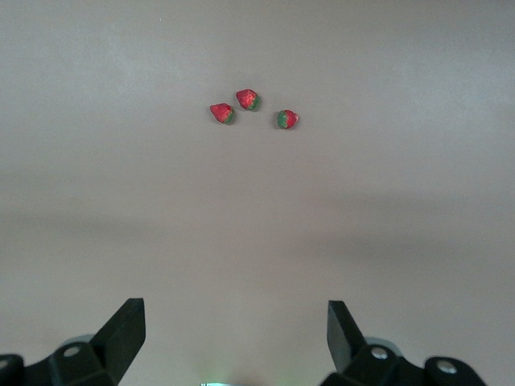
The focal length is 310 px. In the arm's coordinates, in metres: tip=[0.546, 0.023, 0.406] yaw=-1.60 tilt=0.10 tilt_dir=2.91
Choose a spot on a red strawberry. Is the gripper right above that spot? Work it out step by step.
Red strawberry: pixel (286, 118)
Going straight down, the gripper lands at: (255, 179)
Error right in the picture ≈ 0.053 m
Error up in the picture ≈ 0.107 m
Picture right, in the arm's axes = (cos(yaw), sin(yaw)) = (cos(-1.60), sin(-1.60)) = (-0.029, -1.000)
Picture up, in the arm's axes = (-sin(yaw), cos(yaw)) = (1.000, -0.029)
Move = error right · picture right + error up · picture up = 0.053 · (-0.029, -1.000) + 0.107 · (1.000, -0.029) = (0.105, -0.056) m
Goal = tip + move = (0.546, 0.023) + (0.105, -0.056) = (0.651, -0.033) m
Distance to move = √(0.105² + (-0.056)²) = 0.119 m
Lined up (within 0.02 m)? 0.119 ≥ 0.02, so no
